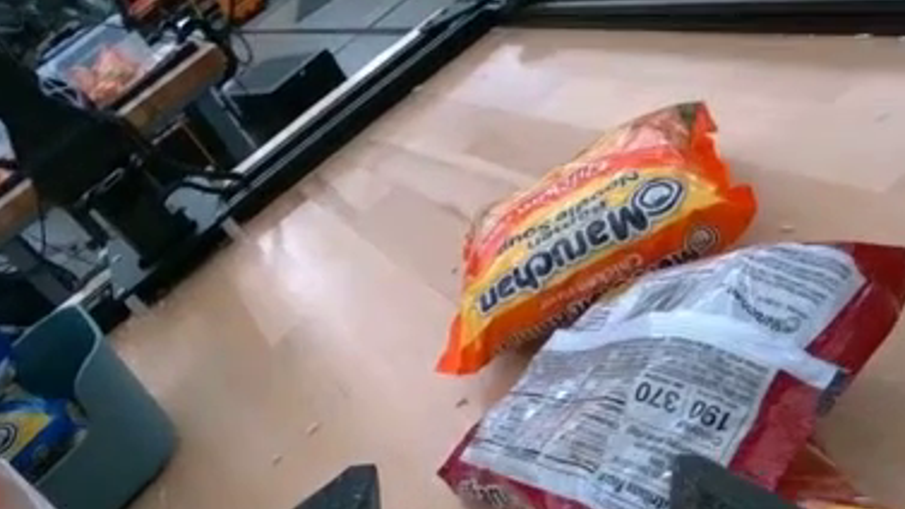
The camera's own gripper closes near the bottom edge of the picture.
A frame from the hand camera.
In the pointing direction, the distance still to close between the jaws and the packet at (634,210) is 21.4 centimetres.
The in-plane displacement between the gripper axis and the packet at (634,210) amounts to 6.2 centimetres right and 0.6 centimetres up.
